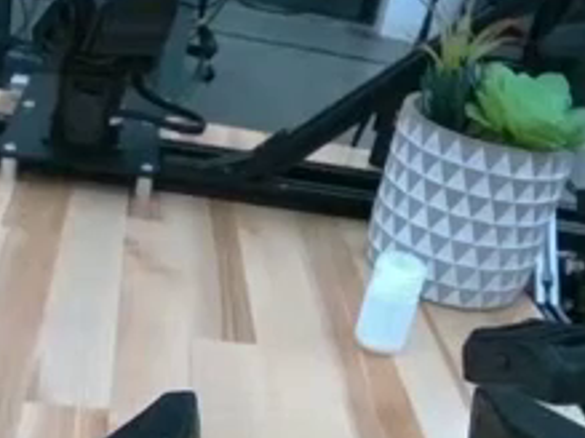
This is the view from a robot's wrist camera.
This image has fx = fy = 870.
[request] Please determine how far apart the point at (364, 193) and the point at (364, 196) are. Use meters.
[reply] approx. 0.007 m
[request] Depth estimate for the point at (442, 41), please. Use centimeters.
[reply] approx. 67.2 cm
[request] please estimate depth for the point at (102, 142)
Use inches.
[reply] approx. 27.8 in
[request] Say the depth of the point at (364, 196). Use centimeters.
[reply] approx. 76.6 cm
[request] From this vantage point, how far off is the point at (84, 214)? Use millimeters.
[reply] approx. 647 mm
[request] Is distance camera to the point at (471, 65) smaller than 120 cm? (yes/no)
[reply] yes
